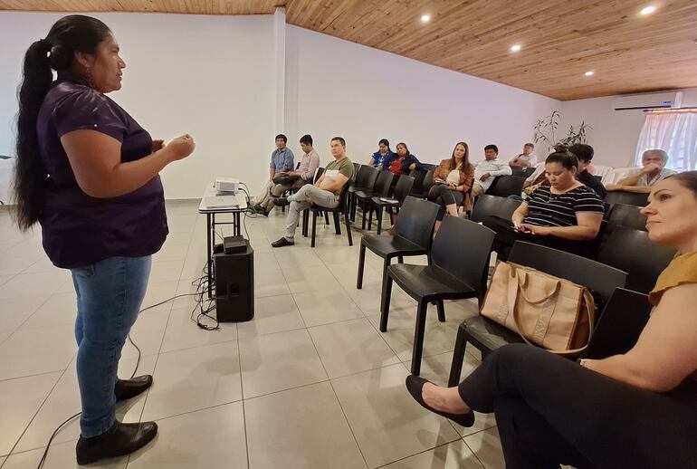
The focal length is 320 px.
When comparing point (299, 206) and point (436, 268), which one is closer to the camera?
point (436, 268)

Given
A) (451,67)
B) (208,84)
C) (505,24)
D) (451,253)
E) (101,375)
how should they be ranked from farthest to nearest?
(451,67) → (208,84) → (505,24) → (451,253) → (101,375)

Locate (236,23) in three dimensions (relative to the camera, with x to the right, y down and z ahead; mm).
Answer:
(-1838, -3474, 5250)

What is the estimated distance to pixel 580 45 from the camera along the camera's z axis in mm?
4781

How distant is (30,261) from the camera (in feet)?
9.36

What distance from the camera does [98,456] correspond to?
1109mm

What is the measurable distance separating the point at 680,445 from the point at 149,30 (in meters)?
6.69

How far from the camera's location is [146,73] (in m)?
5.01

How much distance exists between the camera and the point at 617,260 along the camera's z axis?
1.65 m

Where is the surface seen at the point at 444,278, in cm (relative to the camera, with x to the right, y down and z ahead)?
(53, 24, 175)

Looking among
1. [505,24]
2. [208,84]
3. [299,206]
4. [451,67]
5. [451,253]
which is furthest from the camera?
[451,67]

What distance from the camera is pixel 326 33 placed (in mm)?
5707

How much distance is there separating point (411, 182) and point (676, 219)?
2940mm

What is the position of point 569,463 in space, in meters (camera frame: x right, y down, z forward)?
(0.58, 0.60, 0.83)

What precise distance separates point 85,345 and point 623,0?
5.34m

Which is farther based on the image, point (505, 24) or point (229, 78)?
point (229, 78)

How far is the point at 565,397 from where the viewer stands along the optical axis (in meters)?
0.77

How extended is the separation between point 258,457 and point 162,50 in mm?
5931

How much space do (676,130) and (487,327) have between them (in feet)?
28.3

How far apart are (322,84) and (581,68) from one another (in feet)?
15.6

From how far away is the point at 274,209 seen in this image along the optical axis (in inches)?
211

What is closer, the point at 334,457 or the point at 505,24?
the point at 334,457

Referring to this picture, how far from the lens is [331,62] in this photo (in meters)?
5.88
